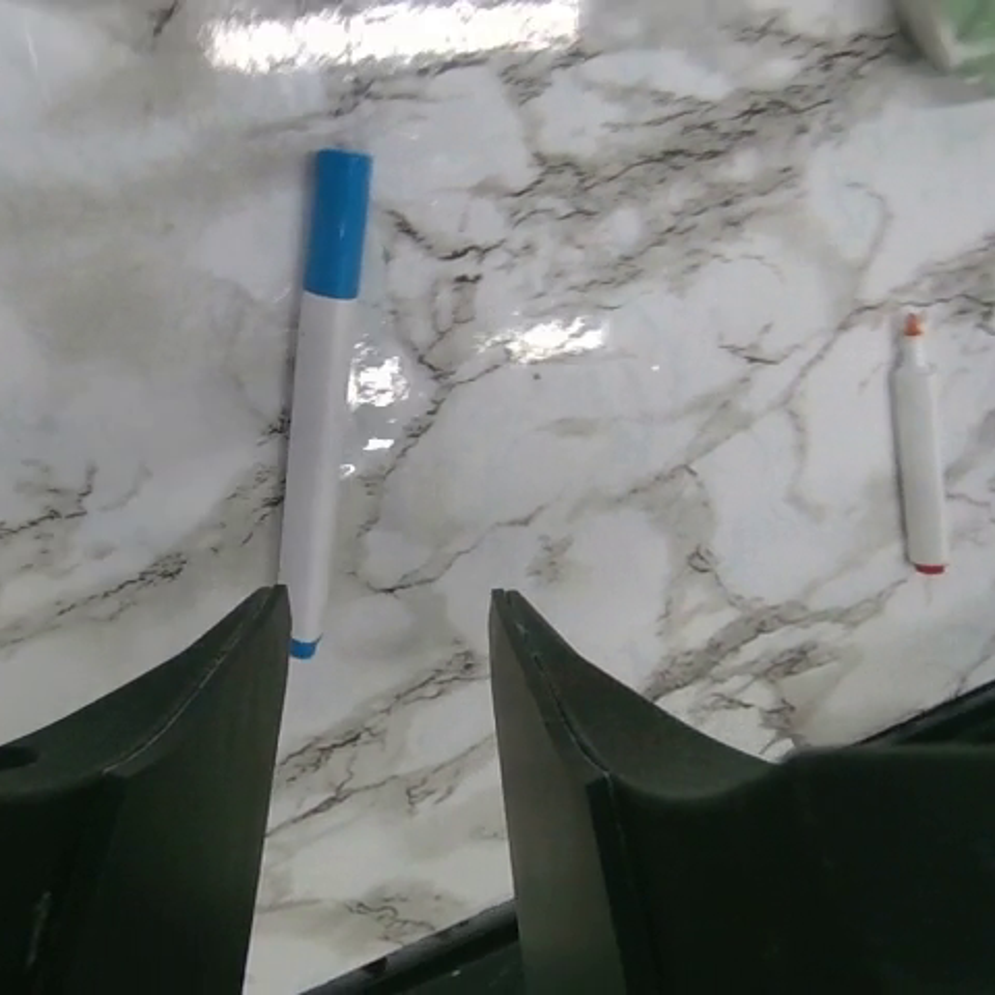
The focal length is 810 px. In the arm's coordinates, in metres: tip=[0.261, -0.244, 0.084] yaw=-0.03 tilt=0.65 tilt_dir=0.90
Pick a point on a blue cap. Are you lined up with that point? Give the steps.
Blue cap: at (343, 171)
Going straight down, the gripper lands at: (300, 507)
Offset right in the image ≈ 0.012 m
Offset up in the image ≈ 0.076 m
Image right, in the arm's axes = (cos(yaw), sin(yaw)) = (cos(-0.03), sin(-0.03)) = (1.000, -0.030)
Image up, in the arm's axes = (-sin(yaw), cos(yaw)) = (0.030, 1.000)
Move = offset right * image right + offset up * image up = 0.012 * (1.000, -0.030) + 0.076 * (0.030, 1.000) = (0.014, 0.076) m
Target = tip + move = (0.261, -0.244) + (0.014, 0.076) = (0.275, -0.168) m
Length of the move = sqrt(0.014^2 + 0.076^2) = 0.077 m
Lined up (within 0.02 m)? 0.077 >= 0.02, so no
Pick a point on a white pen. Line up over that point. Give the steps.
White pen: at (320, 413)
Going straight down, the gripper lands at: (300, 507)
Offset right in the image ≈ 0.005 m
Offset up in the image ≈ 0.023 m
Image right, in the arm's axes = (cos(yaw), sin(yaw)) = (cos(-0.03), sin(-0.03)) = (1.000, -0.030)
Image up, in the arm's axes = (-sin(yaw), cos(yaw)) = (0.030, 1.000)
Move = offset right * image right + offset up * image up = 0.005 * (1.000, -0.030) + 0.023 * (0.030, 1.000) = (0.006, 0.023) m
Target = tip + move = (0.261, -0.244) + (0.006, 0.023) = (0.267, -0.221) m
Length of the move = sqrt(0.006^2 + 0.023^2) = 0.024 m
Already lined up (within 0.02 m)? 0.024 >= 0.02, so no
